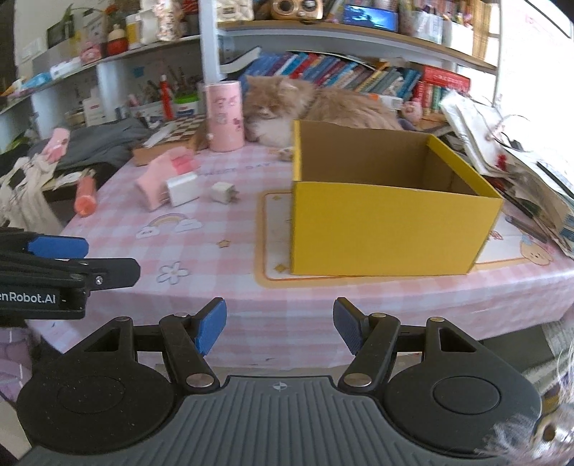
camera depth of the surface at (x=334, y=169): 43.6 centimetres
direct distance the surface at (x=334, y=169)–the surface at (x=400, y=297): 24.8 centimetres
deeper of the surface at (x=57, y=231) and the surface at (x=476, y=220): the surface at (x=57, y=231)
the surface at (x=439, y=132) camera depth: 62.9 centimetres
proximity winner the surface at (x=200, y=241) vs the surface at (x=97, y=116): the surface at (x=200, y=241)
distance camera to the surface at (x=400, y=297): 27.5 centimetres
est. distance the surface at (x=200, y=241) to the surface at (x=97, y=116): 83.2 centimetres
